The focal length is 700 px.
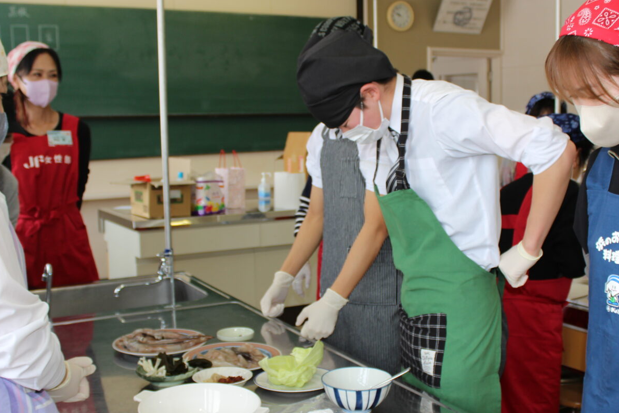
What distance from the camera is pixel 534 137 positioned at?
1574 millimetres

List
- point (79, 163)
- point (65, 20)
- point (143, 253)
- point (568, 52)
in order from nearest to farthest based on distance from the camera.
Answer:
1. point (568, 52)
2. point (79, 163)
3. point (143, 253)
4. point (65, 20)

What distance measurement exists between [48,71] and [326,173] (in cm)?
142

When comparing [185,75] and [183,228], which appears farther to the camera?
[185,75]

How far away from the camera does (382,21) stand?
23.1ft

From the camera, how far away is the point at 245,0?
6457mm

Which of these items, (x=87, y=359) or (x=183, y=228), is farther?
(x=183, y=228)

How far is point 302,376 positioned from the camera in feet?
4.94

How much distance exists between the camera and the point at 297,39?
668 cm

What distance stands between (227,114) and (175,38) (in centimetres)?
79

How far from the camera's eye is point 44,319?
1.10 metres

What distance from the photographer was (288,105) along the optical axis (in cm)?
670

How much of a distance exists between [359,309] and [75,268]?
5.14 ft

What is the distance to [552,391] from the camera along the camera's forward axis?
2.41 m

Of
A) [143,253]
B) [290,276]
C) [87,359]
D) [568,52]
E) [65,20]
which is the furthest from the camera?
[65,20]

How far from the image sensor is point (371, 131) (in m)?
1.80

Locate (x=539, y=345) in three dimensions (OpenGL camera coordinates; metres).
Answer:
(0.80, -0.48, -2.39)

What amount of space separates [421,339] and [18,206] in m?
1.46

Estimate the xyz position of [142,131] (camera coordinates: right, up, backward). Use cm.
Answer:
(-145, 65, -612)

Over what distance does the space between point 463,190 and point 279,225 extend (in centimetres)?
285

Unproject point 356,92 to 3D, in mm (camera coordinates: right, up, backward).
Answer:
(116, 279, -1720)

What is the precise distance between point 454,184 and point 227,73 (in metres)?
4.93

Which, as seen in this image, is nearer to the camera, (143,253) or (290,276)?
(290,276)
